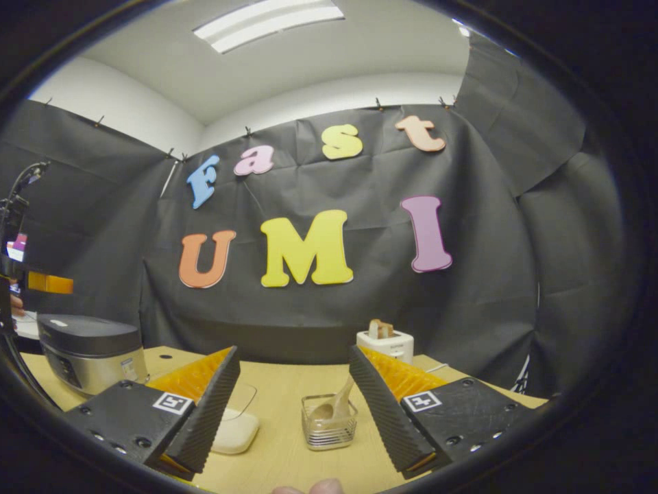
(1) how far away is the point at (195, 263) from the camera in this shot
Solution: roughly 93.9 cm
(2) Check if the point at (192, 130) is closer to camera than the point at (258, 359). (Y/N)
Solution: N
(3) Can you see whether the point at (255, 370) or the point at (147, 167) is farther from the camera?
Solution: the point at (147, 167)
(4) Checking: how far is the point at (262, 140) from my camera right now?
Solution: roughly 115.4 cm
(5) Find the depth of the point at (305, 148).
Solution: roughly 103.1 cm
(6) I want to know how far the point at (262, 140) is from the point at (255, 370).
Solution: roughly 131.7 cm
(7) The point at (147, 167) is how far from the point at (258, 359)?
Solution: roughly 151.9 cm
